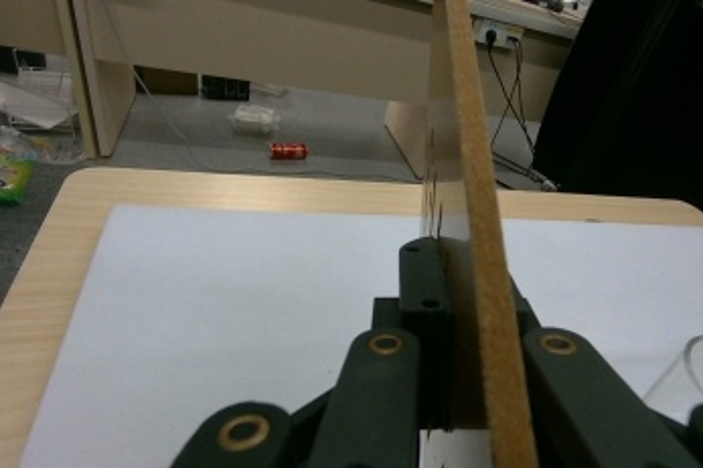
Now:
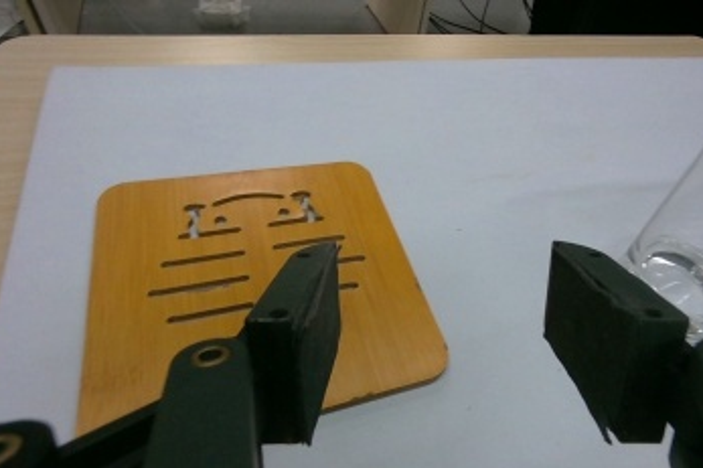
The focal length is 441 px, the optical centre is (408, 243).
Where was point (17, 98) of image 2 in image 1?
[76, 227]
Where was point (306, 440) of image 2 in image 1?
on the gripper
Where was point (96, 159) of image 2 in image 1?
[137, 298]
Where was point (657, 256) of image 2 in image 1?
hidden
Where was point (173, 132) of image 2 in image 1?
[208, 276]
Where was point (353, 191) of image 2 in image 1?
hidden
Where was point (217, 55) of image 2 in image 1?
[254, 196]
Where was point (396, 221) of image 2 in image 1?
hidden
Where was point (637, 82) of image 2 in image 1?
[626, 248]
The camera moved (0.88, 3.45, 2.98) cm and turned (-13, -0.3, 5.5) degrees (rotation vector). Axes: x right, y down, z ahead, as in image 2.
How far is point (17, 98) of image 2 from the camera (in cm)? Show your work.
Same point in image 1: (76, 227)
Lens distortion: small
Corrected for the turn = (76, 227) rotated by (13, 0.3, -5.5) degrees = (66, 158)
Shift in y = 158 − 98 = 60 px
Pixels from centre = 158 − 243 = -85 px
Depth = (focal length × move down − pixels from centre × move ahead) / shift = (441 × 3.45 − (-85) × 2.98) / 60 = (1521.45 − (-253.3)) / 60 = 1774.75 / 60 = 29.6 cm
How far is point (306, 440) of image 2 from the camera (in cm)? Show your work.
Same point in image 1: it moves with the camera, so can't triangulate
Depth ≈ 7.3 cm
